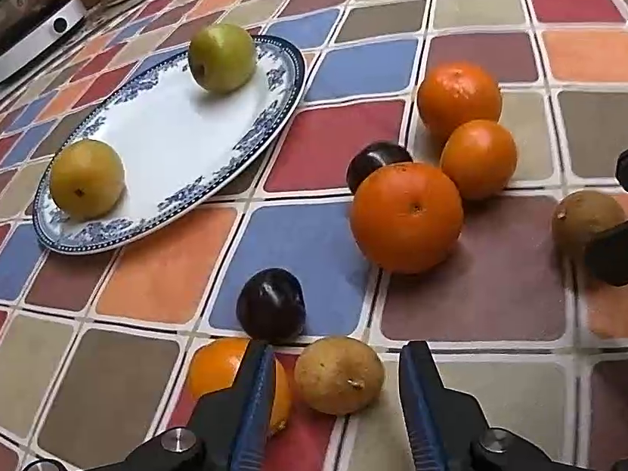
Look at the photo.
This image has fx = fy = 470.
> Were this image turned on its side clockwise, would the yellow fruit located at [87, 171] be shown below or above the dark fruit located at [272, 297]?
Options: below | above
above
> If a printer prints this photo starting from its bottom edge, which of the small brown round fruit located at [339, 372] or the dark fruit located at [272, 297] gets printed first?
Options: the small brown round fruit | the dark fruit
the small brown round fruit
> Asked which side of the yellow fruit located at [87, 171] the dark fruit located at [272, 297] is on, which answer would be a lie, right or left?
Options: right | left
left
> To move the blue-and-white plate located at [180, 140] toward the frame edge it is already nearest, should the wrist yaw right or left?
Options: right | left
right
